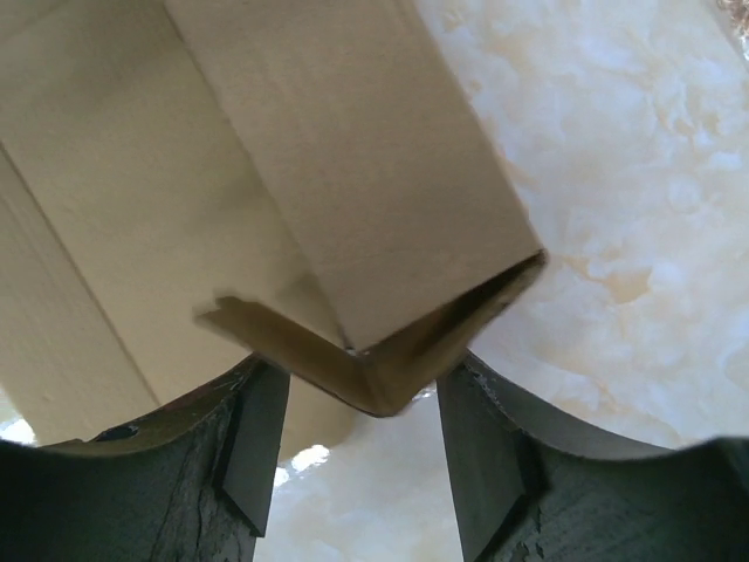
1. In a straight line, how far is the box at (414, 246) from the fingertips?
about 0.06 m
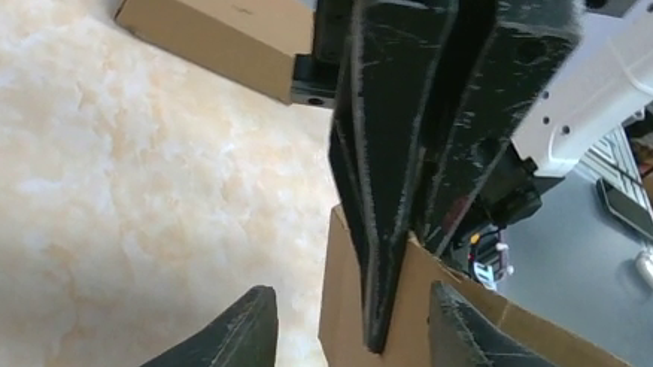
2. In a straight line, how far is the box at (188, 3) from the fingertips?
about 0.42 m
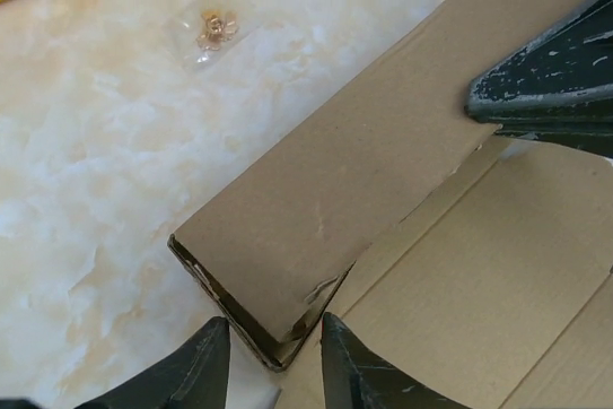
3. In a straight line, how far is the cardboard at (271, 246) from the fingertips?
about 0.03 m
